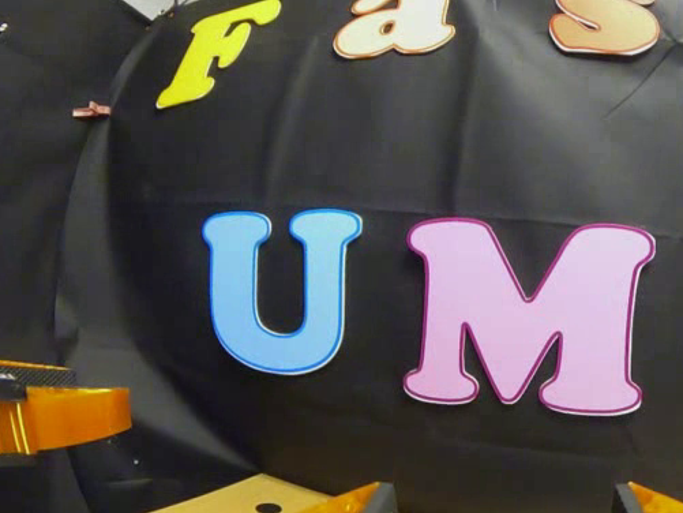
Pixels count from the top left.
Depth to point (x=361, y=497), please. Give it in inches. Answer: 4.8 inches.
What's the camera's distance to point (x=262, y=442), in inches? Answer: 26.2 inches.
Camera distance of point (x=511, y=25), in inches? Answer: 21.4 inches.
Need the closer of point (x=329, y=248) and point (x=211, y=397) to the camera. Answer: Point (x=329, y=248).
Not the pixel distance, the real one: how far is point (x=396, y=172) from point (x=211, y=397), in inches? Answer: 20.0 inches.
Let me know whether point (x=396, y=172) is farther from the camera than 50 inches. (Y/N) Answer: N.
